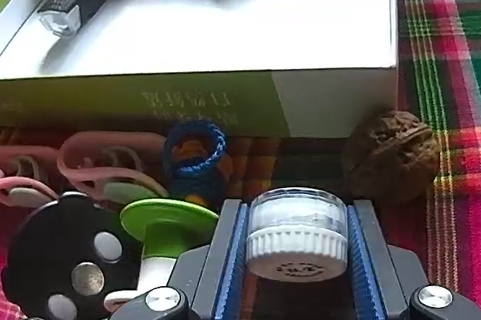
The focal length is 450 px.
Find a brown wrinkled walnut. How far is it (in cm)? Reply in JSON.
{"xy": [394, 150], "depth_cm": 12.3}
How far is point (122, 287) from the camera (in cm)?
11.9
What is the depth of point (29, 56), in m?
0.23
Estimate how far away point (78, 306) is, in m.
0.11
